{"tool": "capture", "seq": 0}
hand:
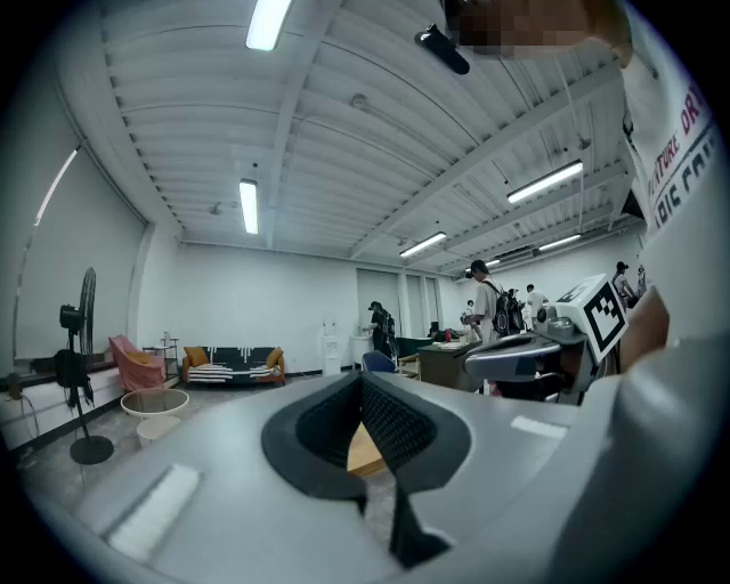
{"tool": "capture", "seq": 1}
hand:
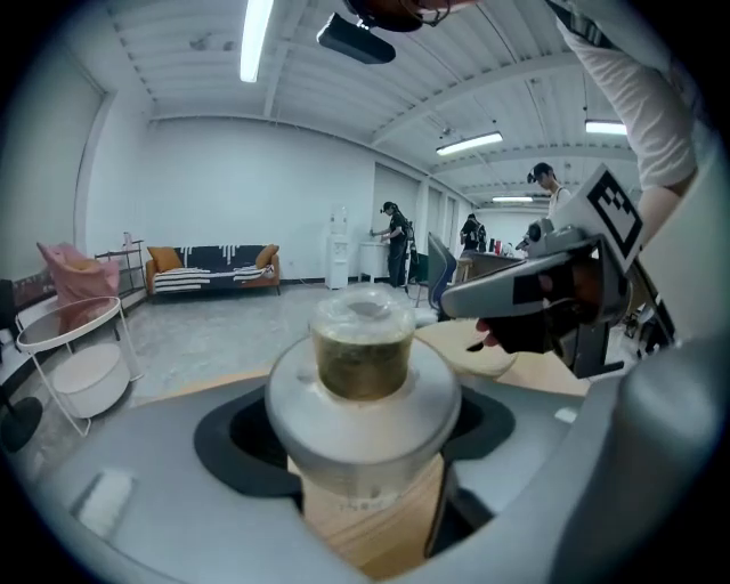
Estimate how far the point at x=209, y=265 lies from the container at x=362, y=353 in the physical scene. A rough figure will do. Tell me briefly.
Around 297 cm.
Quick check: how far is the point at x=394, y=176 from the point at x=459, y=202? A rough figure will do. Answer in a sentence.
The distance is about 282 cm.
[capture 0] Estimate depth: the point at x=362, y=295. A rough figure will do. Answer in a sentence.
I'd say 465 cm.
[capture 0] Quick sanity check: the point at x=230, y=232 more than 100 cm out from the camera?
yep
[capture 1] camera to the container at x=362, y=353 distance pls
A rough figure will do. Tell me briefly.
Depth: 7 cm.
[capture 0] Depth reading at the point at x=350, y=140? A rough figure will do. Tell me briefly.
Around 149 cm.
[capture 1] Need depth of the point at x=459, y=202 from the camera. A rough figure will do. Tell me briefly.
About 493 cm.
